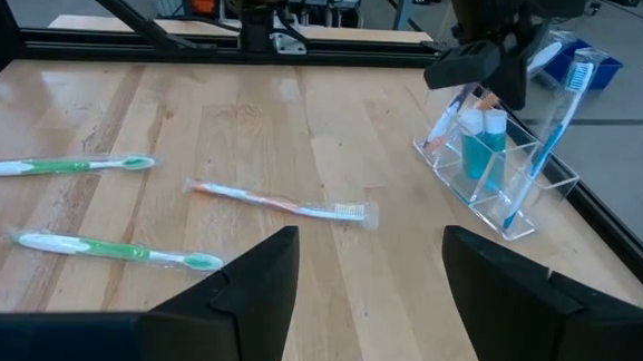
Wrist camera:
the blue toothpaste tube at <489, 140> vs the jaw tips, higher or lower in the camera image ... Higher
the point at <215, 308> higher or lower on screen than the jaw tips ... Lower
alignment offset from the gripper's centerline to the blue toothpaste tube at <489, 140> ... Right: 0.155m; down: 0.043m
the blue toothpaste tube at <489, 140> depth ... 0.389m
